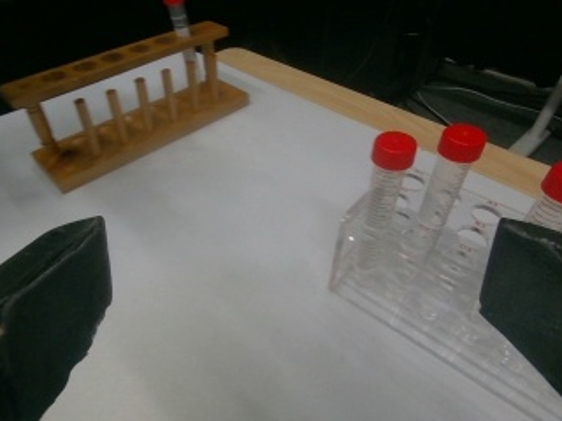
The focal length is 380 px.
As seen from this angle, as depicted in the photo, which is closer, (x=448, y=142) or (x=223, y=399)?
(x=448, y=142)

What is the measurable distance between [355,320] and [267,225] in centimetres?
10.7

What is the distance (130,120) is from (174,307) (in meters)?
0.237

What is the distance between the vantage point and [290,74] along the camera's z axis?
58.5 cm

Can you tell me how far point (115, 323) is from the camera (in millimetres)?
251

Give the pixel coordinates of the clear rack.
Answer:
(429, 290)

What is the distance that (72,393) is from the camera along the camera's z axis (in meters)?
0.217

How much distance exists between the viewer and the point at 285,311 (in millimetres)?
264

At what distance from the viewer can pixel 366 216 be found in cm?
22.8

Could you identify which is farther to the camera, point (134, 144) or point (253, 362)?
point (134, 144)

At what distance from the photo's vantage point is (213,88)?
1.414 ft

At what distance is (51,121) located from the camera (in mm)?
432

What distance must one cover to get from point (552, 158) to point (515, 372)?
1.536 meters

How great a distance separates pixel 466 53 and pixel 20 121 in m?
2.110

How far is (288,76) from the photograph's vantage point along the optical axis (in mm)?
581

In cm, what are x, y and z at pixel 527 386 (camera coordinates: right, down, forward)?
(14.3, 10.2, 23.0)

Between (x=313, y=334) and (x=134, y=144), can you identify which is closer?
(x=313, y=334)

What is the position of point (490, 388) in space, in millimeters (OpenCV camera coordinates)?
(123, 105, 232)

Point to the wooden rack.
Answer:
(130, 113)
